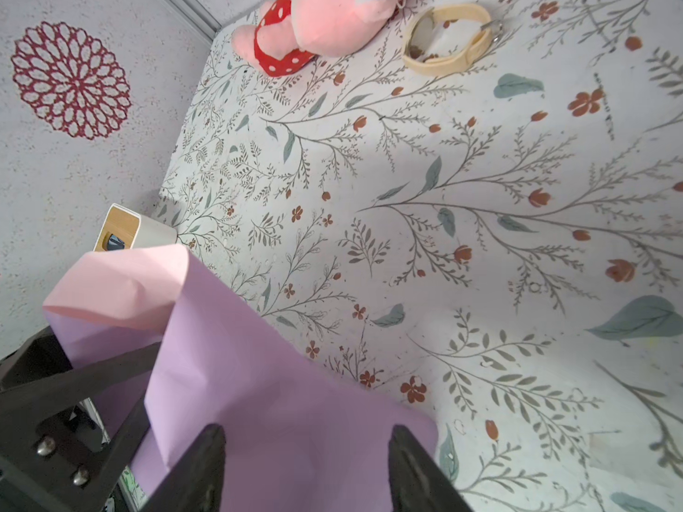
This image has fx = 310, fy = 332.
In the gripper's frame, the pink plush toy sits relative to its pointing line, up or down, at 144 mm up.
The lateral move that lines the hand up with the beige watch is 117 mm to the right.
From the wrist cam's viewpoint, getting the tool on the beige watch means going up.
